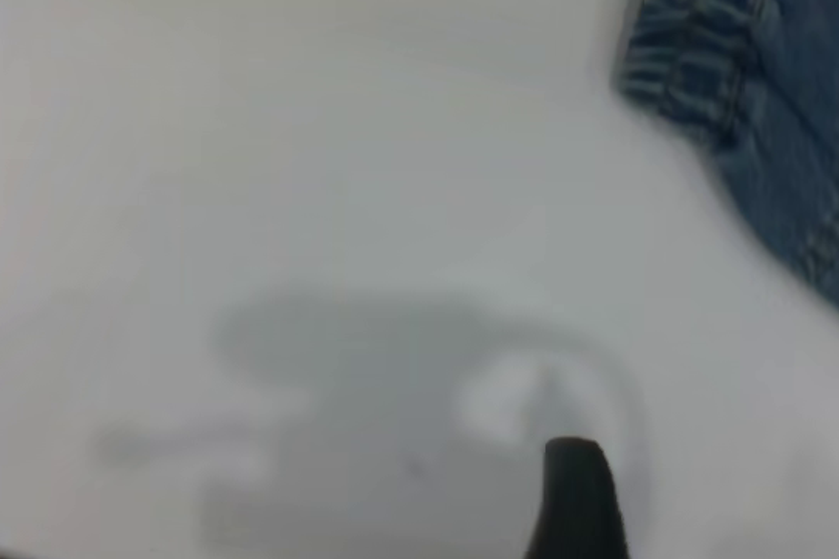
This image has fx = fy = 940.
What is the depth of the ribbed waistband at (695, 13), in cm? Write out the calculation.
Actual size ≈ 3.9 cm
Edges: (642, 0), (748, 27)
Size in pixels = √((748 − 642)² + (27 − 0)²) = 109 px
Distance = focal length × actual size / size in pixels = 940 × 3.9 / 109 = 33.6 cm
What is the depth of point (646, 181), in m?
0.35
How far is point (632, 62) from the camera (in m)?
0.34
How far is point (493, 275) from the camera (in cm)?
33.8
